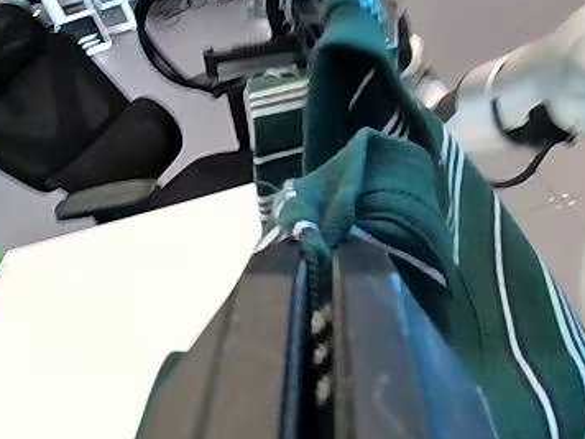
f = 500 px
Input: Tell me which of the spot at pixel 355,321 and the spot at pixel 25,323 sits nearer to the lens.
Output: the spot at pixel 355,321
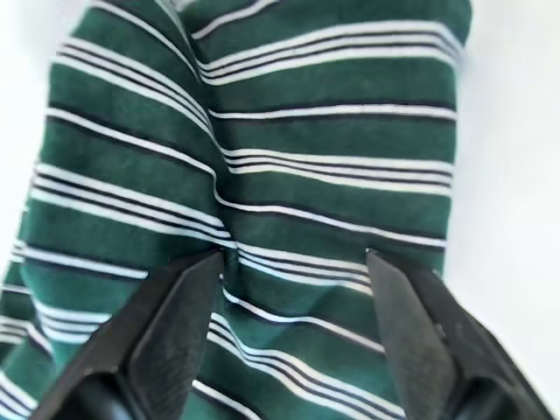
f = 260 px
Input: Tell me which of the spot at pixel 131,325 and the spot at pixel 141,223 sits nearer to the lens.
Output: the spot at pixel 131,325
